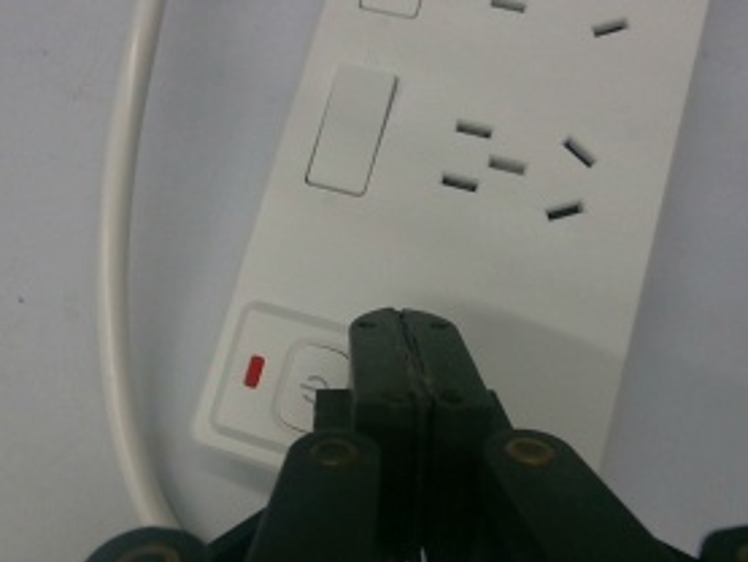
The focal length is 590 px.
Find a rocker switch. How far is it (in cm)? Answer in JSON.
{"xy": [352, 128], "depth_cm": 13.0}
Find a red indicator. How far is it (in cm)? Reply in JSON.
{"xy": [255, 371], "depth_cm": 12.4}
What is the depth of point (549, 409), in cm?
12.0
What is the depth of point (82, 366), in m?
0.16
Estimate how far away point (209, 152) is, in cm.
16.0
